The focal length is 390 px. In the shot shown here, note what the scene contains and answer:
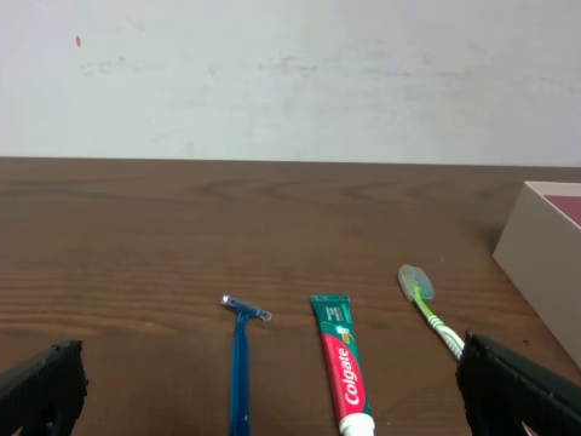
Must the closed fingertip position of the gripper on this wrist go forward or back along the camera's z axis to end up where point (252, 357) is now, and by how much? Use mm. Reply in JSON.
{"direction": "forward", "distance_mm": 205}

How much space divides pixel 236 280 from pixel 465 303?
0.215m

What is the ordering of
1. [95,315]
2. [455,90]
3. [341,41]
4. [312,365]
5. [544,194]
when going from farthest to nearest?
[455,90]
[341,41]
[544,194]
[95,315]
[312,365]

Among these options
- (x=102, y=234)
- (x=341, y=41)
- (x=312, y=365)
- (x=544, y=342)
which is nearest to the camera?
(x=312, y=365)

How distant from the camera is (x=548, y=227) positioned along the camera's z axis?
0.356 metres

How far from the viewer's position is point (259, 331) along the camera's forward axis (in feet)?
1.060

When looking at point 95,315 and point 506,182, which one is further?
point 506,182

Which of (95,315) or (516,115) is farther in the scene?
(516,115)

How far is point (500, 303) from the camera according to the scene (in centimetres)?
37.9

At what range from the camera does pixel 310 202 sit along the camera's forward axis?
51.8 cm

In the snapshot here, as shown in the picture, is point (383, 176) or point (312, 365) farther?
point (383, 176)

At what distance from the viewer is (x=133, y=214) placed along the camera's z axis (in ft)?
1.503

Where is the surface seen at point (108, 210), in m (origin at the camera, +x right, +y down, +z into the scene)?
(-0.222, -0.010, 0.464)

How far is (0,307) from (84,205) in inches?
6.98

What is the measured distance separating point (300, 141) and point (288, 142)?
19 mm

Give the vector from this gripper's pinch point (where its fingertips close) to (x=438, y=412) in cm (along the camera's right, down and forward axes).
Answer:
(10.9, 10.0, 18.1)

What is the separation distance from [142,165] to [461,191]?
0.471m

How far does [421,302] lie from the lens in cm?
36.0

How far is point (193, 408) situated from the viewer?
0.258 m

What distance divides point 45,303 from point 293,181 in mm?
352

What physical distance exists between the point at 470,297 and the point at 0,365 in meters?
0.398

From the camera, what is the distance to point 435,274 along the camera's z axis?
410 millimetres

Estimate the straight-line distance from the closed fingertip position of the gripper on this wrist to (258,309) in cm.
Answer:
24.9

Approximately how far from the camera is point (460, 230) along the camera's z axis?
488 millimetres

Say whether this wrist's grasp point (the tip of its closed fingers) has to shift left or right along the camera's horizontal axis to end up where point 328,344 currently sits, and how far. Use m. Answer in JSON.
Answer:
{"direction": "right", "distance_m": 0.036}

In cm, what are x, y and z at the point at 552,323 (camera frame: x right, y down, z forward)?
(22.3, 9.1, 34.9)

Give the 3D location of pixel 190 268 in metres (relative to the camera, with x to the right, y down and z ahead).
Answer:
(-0.100, 0.050, 0.385)
